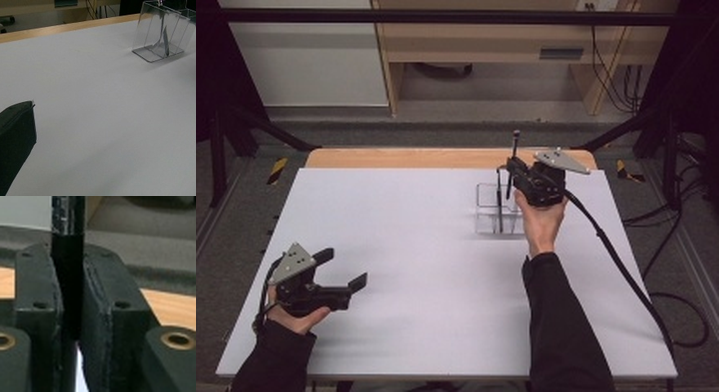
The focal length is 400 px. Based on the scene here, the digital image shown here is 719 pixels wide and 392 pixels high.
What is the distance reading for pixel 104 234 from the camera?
1.666 meters

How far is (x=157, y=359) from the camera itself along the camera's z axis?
0.227 feet

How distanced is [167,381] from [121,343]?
0.016 m

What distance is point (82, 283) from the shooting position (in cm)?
10.0

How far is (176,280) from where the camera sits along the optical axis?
1.415 metres

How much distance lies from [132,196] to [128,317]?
189.6 cm

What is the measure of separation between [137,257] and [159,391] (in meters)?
1.469

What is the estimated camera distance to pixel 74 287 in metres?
0.100

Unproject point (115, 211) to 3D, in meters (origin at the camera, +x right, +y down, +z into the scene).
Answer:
(0.075, -0.370, 1.812)

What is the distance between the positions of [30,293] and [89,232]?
161.8cm

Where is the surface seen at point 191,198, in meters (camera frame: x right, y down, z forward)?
(0.404, -0.423, 1.829)

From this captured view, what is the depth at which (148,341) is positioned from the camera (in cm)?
7.4

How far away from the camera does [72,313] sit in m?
0.102

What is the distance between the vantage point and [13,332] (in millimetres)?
72

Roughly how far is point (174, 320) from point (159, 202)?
1.543m

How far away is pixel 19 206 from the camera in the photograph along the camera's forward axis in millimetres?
1512

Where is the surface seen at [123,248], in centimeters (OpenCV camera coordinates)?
(9.1, -17.6, 157.0)
